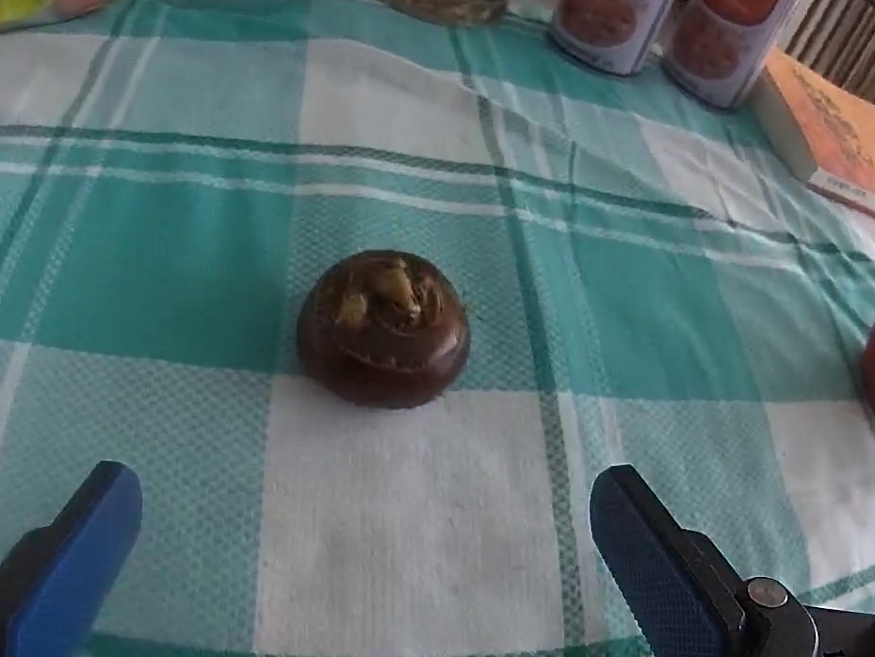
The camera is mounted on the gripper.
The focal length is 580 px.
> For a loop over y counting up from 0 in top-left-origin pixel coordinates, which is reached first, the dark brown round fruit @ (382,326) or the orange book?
the orange book
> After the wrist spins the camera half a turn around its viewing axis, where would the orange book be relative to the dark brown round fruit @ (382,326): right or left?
left
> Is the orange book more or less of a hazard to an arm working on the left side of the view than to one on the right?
less
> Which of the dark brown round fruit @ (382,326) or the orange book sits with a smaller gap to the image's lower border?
the dark brown round fruit
